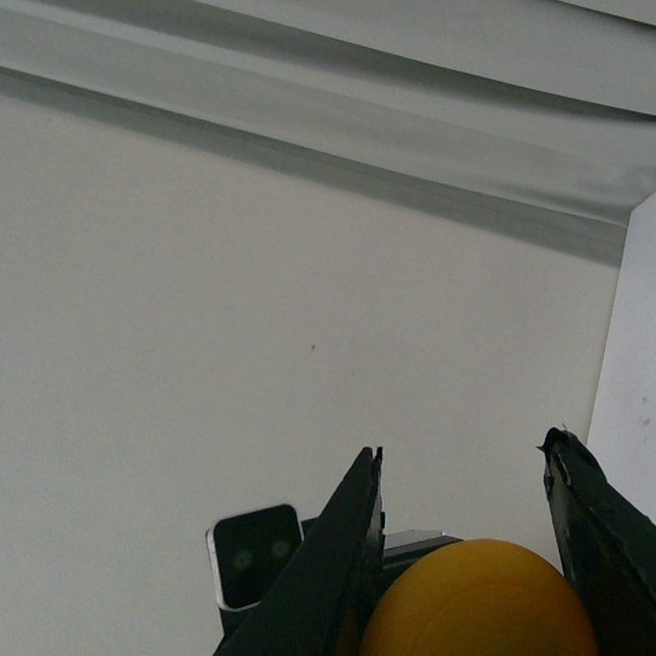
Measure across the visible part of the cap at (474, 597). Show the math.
Actual size ≈ 2.8 cm
Edge pixels: (382, 597), (577, 597)
Apparent size = 577 − 382 = 195 px
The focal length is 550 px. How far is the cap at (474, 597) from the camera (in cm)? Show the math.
Distance = focal length × actual size ÷ apparent size = 550 × 2.8 ÷ 195 = 7.9 cm
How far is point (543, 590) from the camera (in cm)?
7.5
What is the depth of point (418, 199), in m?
0.83
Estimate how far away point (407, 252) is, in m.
0.82
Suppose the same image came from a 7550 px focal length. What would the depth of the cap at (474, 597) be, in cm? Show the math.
Distance = focal length × actual size ÷ apparent size = 7550 × 2.8 ÷ 195 = 108.4 cm
